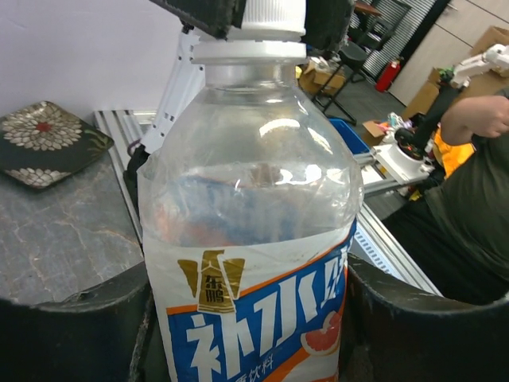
Q: Hey, is the bottle within 6.2 inches of your fingertips right now? Return a boolean.
A: True
